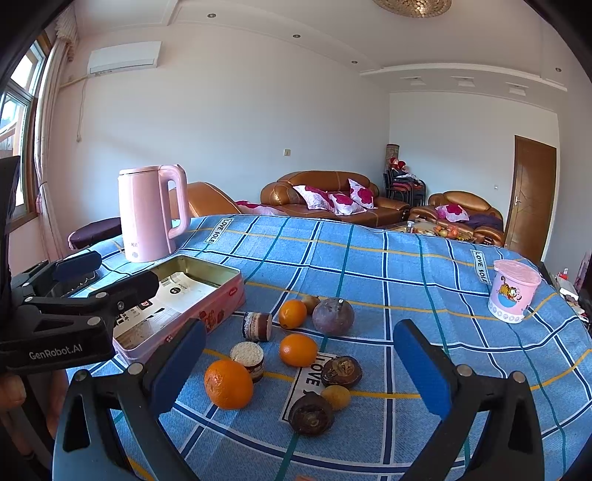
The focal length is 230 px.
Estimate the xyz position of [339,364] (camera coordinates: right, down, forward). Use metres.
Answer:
(0.039, 0.104, 0.196)

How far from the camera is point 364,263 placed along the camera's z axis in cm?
42.2

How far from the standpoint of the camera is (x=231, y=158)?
7.638 ft

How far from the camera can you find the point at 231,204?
127.6cm

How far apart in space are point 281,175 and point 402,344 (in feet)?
9.602

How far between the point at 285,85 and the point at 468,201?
3204 mm

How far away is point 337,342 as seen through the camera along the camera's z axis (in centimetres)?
25.4

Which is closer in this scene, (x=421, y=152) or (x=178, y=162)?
(x=178, y=162)

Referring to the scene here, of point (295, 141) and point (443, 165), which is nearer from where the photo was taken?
point (295, 141)

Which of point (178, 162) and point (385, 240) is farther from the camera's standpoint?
point (178, 162)

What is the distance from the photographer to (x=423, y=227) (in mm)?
1945

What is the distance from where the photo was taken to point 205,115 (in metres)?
1.960

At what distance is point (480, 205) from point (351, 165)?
226.3 cm

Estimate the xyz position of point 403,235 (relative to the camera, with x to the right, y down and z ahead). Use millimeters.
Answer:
(231, -43, 465)

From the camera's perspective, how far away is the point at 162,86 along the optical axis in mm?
1524

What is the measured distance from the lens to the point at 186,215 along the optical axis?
45.9cm

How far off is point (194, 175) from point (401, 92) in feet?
13.808
